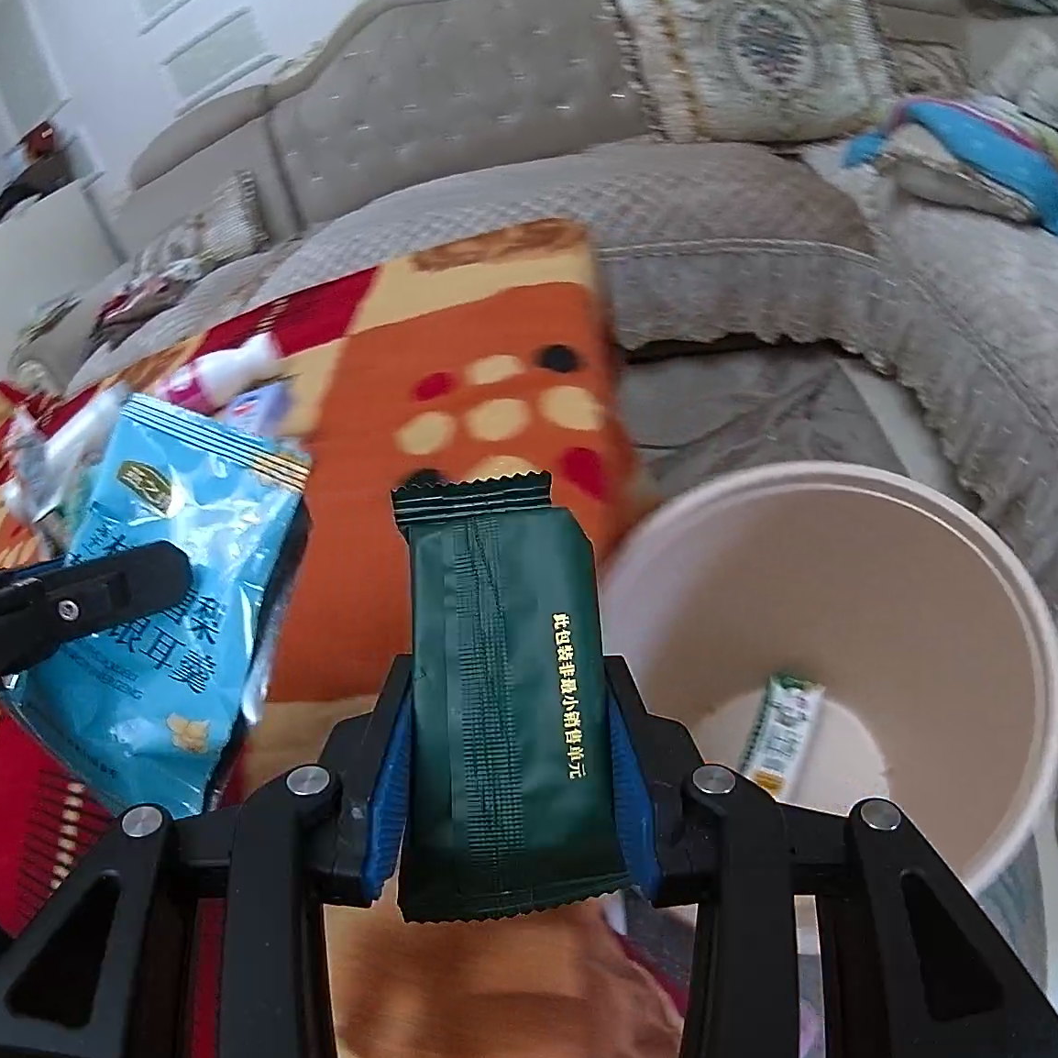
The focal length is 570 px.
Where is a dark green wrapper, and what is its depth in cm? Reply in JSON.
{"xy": [511, 828], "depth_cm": 9.1}
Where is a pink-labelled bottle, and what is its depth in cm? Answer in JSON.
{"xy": [215, 377], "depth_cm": 41.4}
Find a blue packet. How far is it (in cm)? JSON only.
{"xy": [149, 704], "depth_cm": 12.7}
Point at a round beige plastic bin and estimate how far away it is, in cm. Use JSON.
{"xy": [847, 576], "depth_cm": 32.8}
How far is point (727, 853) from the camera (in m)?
0.06
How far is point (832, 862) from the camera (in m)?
0.06
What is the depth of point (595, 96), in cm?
113.2
